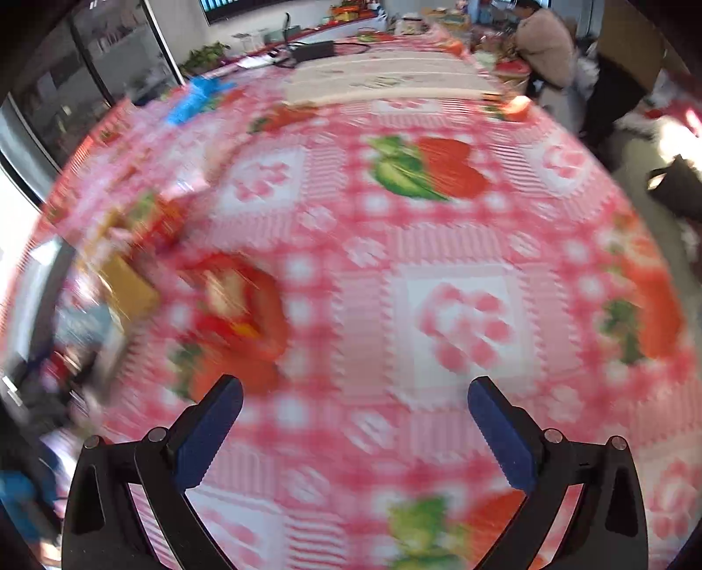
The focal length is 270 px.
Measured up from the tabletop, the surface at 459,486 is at 0.0 centimeters.
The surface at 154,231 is 2.8 centimeters above the tabletop.
